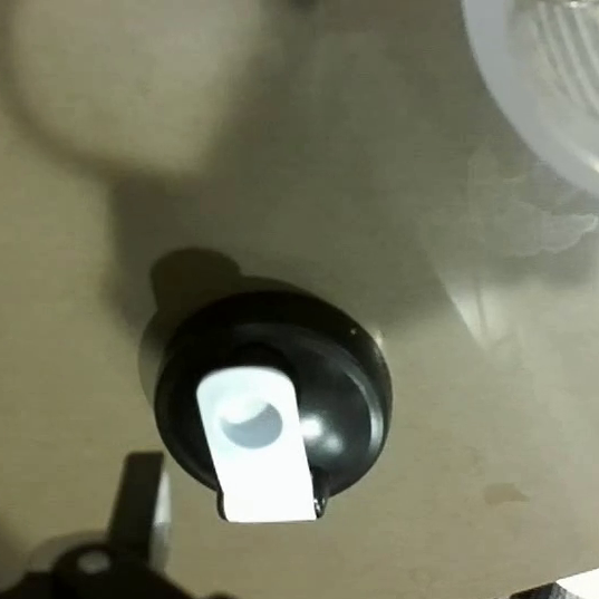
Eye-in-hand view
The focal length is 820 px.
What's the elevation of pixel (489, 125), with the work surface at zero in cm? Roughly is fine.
It's 0 centimeters up.
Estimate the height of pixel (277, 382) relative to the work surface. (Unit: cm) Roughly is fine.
It's 5 centimeters up.
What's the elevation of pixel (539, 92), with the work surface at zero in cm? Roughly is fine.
It's 12 centimeters up.
